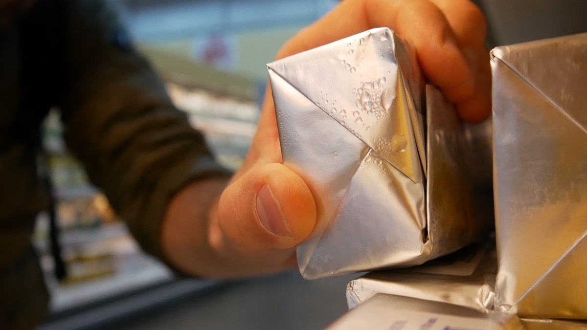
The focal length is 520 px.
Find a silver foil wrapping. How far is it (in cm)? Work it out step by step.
Position in the image: (378, 157)
Opposite edges: (319, 47), (433, 257)
Size in pixels = √((433 − 319)² + (257 − 47)²) = 239 px
Physical size ≈ 7.5 cm
Distance = focal length × physical size / size in pixels = 520 × 7.5 / 239 = 16.3 cm
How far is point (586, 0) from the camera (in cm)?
20.9
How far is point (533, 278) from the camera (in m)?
0.16
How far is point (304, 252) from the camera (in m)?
0.18
